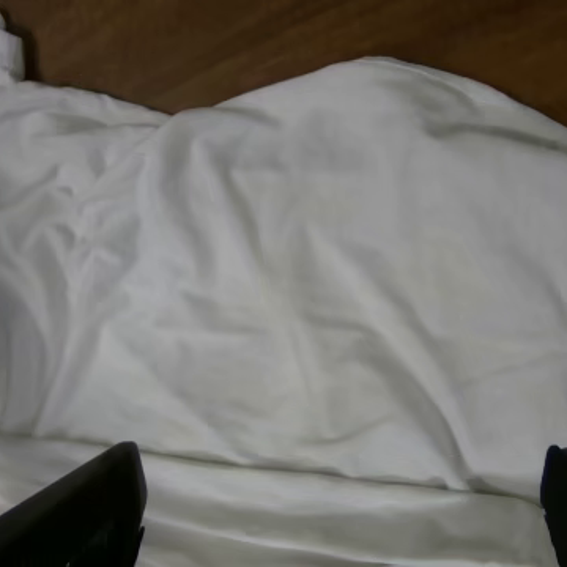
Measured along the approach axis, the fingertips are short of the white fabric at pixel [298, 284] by 8.1 in.
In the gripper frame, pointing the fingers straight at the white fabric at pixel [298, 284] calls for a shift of 1.4 in left and 2.3 in down.
